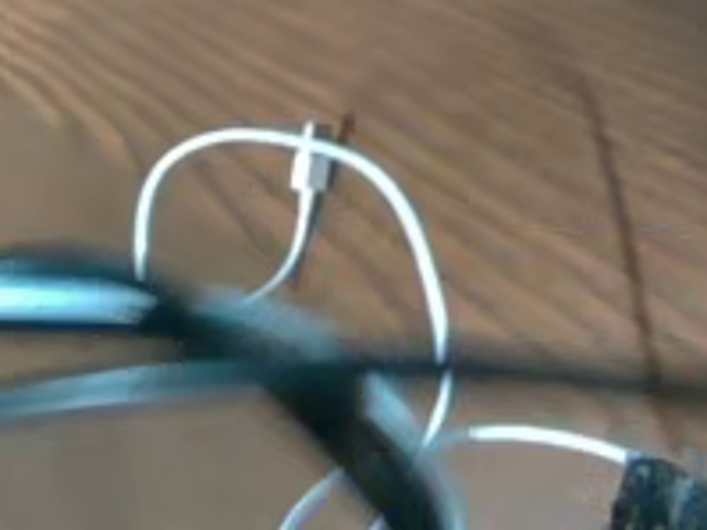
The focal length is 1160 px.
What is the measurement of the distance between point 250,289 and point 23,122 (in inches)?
7.40

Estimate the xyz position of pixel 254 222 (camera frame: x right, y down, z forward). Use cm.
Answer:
(-4.1, -1.8, 46.0)

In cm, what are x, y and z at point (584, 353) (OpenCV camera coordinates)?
(7.0, 2.7, 36.9)

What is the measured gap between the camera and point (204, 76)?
50.0cm

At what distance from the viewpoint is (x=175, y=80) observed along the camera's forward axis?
0.51 metres

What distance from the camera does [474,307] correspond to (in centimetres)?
39.4

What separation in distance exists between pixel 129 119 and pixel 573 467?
10.40 inches

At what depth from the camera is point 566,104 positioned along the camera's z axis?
0.40 meters

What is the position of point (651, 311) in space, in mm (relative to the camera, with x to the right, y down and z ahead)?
(89, 13, 361)

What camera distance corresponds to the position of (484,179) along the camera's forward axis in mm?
407

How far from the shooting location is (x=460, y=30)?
431 millimetres

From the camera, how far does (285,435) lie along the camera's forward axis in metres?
0.42

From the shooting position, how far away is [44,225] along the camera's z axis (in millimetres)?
530

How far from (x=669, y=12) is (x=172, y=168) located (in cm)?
21.6

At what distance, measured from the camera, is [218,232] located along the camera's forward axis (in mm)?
468
